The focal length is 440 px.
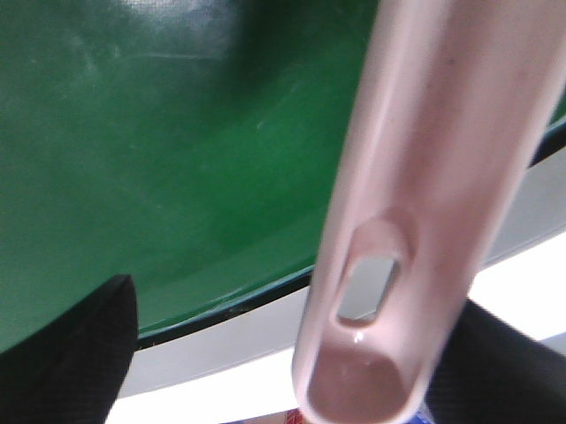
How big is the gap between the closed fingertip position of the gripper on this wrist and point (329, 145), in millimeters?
83

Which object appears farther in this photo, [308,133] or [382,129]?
[308,133]

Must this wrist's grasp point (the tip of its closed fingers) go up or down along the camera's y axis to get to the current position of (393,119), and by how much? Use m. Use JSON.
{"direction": "up", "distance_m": 0.046}

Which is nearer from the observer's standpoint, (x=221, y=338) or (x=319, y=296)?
(x=319, y=296)

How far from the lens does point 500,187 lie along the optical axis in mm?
89

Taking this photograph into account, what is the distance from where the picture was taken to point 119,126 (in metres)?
0.185

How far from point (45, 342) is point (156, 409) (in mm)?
233

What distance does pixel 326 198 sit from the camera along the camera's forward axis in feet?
0.662

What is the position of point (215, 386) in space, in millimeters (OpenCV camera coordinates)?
(-32, 110, 250)

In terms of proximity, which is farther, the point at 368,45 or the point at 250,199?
the point at 250,199

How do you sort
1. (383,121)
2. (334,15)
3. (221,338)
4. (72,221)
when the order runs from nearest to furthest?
(383,121), (334,15), (72,221), (221,338)

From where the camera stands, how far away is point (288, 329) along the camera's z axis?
224 millimetres

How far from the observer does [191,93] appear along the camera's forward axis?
17.1cm

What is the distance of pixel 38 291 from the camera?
0.928 ft

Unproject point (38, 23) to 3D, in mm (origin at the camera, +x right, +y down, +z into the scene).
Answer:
(-83, -61, 157)

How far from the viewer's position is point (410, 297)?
0.346ft

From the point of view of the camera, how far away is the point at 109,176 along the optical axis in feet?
0.675

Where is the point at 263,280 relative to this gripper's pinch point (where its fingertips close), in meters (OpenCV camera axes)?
(-0.005, 0.019, 0.126)

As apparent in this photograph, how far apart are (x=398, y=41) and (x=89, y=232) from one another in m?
0.197

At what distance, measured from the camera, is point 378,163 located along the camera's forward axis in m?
0.094

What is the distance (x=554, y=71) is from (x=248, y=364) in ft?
0.644

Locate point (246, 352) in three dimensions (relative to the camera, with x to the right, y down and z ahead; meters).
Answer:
(-0.013, 0.085, 0.234)

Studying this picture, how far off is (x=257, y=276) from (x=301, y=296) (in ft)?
0.092

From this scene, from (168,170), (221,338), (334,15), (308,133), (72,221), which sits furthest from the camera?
(221,338)

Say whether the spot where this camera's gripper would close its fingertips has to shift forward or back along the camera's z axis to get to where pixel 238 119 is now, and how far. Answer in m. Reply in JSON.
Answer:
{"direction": "forward", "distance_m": 0.056}

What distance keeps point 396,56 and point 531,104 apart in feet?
0.090

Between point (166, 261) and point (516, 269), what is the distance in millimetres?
172
